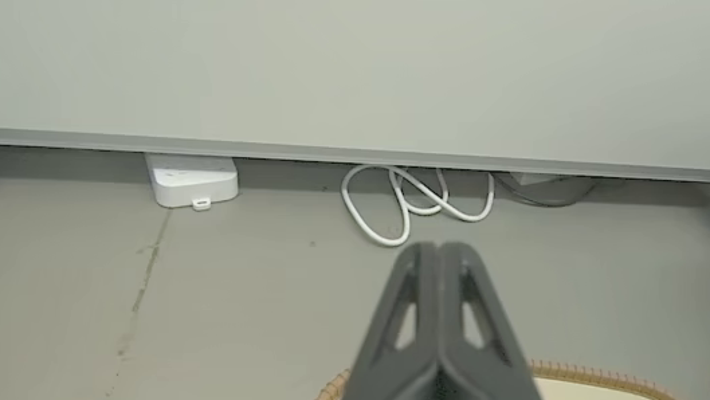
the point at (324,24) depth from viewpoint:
0.685 m
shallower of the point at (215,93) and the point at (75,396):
the point at (75,396)
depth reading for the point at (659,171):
0.818 m
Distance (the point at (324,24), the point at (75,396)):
0.415 m
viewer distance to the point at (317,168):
0.880 m
